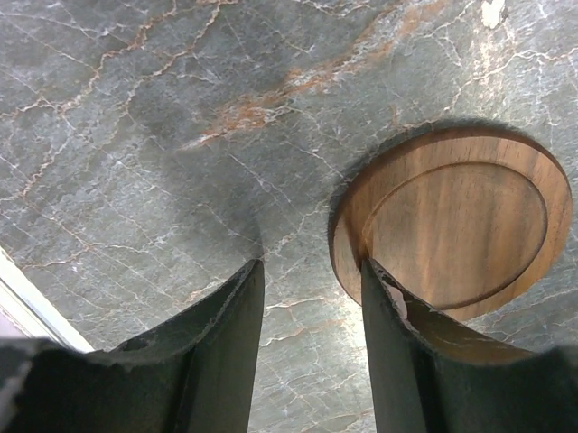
Query: From the camera, how far is point (111,46)? In m, please.
Result: 0.113 m.
Query: State how much farther from the camera point (551,345) is than point (90,391). In m, please.
Result: 0.144 m.
Query: How far does the camera sit from point (504,35)? In m, please.
Result: 0.107 m.
